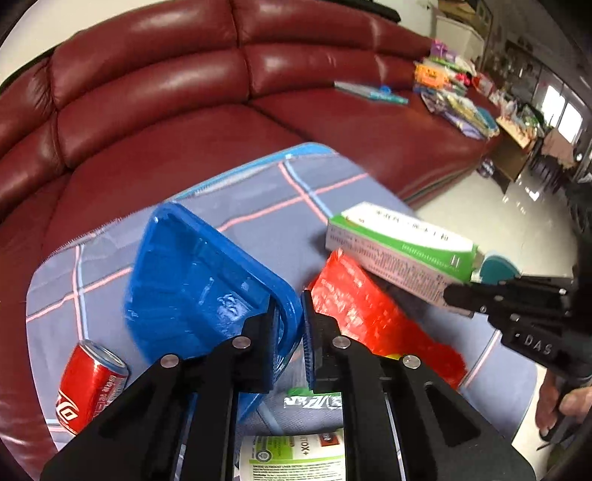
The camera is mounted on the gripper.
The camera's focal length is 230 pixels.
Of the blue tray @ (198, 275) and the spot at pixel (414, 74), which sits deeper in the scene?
the spot at pixel (414, 74)
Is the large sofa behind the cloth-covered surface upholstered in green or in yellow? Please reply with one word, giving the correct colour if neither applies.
Red
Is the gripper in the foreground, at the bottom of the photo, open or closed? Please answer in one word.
Closed
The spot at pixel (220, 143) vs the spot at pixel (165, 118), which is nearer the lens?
the spot at pixel (220, 143)
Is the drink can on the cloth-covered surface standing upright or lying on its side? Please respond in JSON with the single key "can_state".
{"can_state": "upright"}
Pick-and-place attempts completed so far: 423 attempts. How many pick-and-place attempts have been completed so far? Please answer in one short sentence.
A total of 423 attempts have been completed so far.
